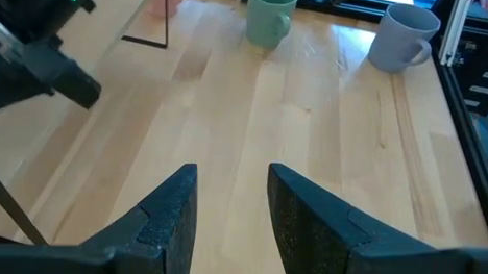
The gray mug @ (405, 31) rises 10.0 centimetres from the work surface.
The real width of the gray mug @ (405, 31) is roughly 9.2 centimetres.
